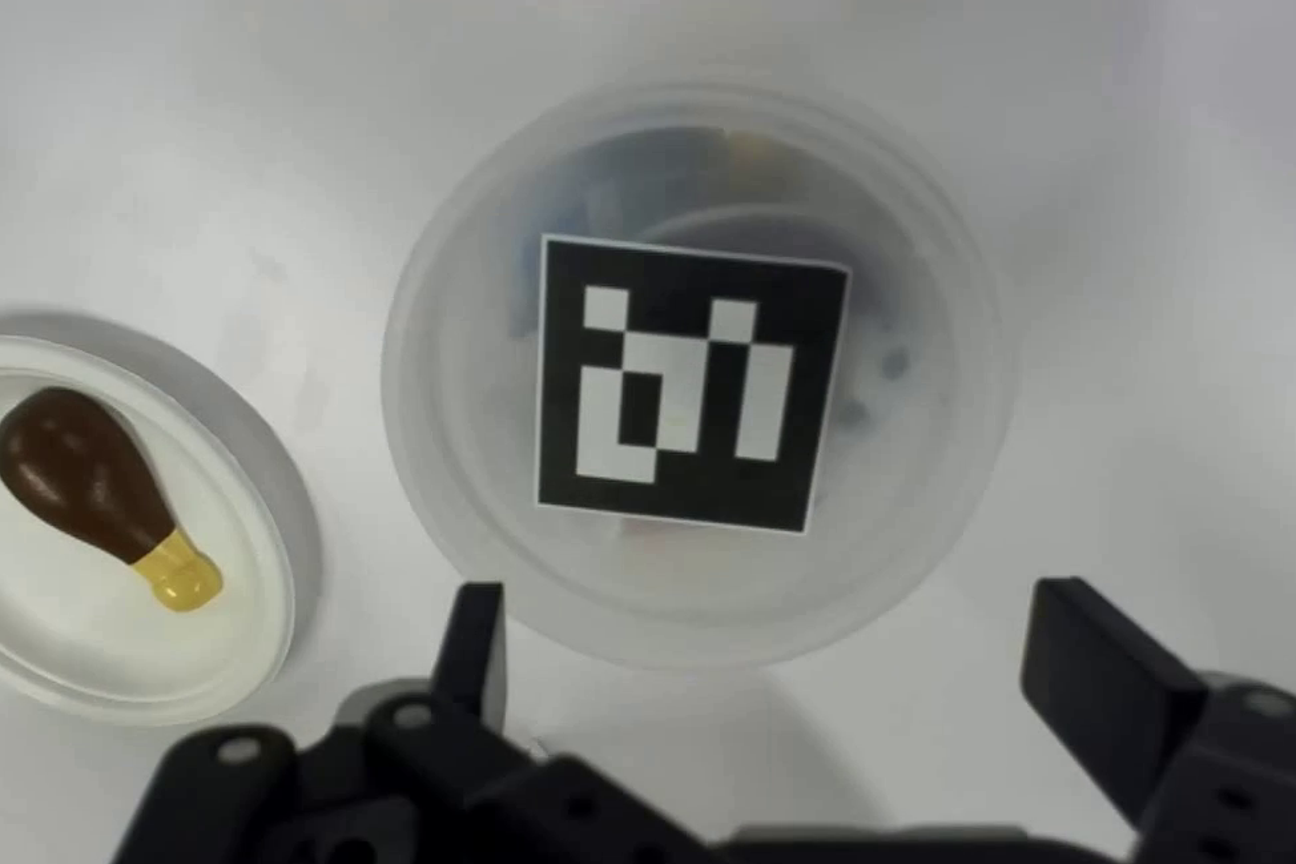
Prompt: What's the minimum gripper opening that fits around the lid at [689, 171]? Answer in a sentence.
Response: The real width of the lid at [689, 171] is roughly 4.7 in.

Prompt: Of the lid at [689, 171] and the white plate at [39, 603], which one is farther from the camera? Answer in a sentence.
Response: Ranking the white plate at [39, 603] and the lid at [689, 171] by depth, the farther comes out as the white plate.

